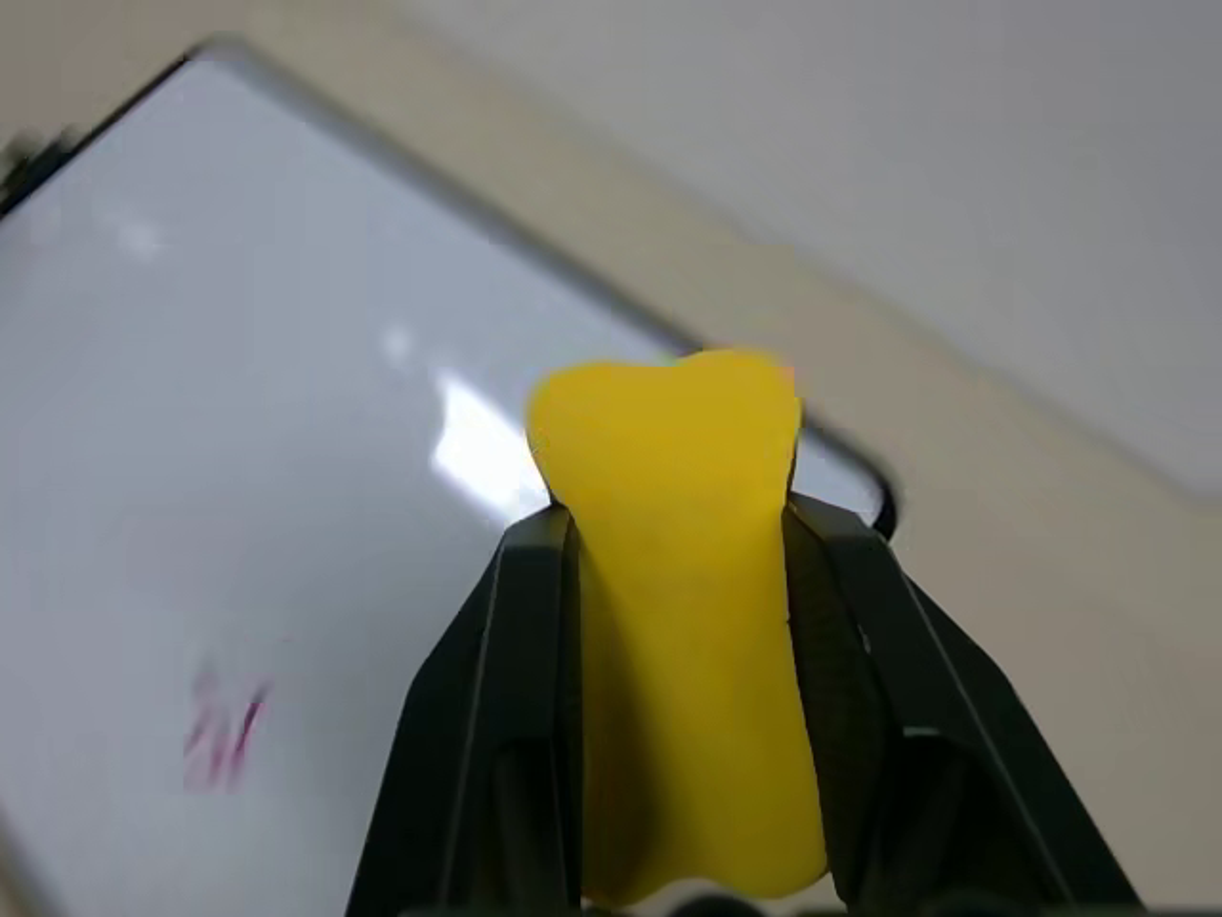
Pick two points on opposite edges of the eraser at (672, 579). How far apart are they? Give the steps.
Physical span ≈ 6.1 cm
Edge pixels: (661, 367), (689, 876)
Span in pixels = √((689 - 661)² + (876 - 367)²) = 510 px
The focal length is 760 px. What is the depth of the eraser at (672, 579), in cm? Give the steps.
Depth = focal length × physical span / span in pixels = 760 × 6.1 / 510 = 9.1 cm
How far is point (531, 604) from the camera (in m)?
0.071
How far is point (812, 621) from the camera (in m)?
0.080
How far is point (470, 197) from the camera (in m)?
0.232
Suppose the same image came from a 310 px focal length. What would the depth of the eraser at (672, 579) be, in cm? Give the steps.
Depth = focal length × physical span / span in pixels = 310 × 6.1 / 510 = 3.7 cm
